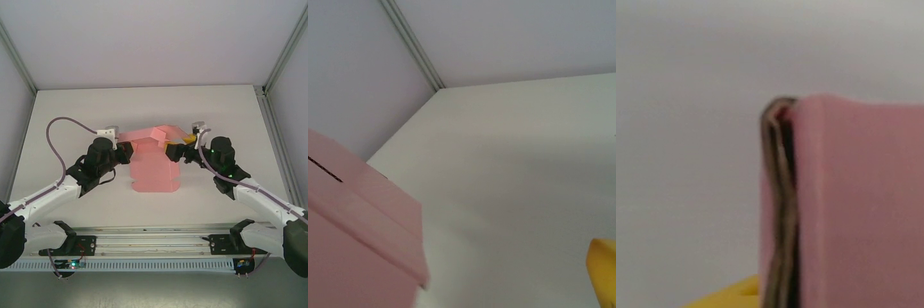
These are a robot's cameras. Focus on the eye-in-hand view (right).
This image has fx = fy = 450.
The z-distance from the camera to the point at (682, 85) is 311 millimetres.
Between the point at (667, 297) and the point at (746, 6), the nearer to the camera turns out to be the point at (667, 297).
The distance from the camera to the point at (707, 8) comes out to 352 millimetres.
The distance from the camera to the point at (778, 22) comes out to 388 millimetres.
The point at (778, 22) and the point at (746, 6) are 32 millimetres apart.
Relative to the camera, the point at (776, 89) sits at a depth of 353 millimetres.
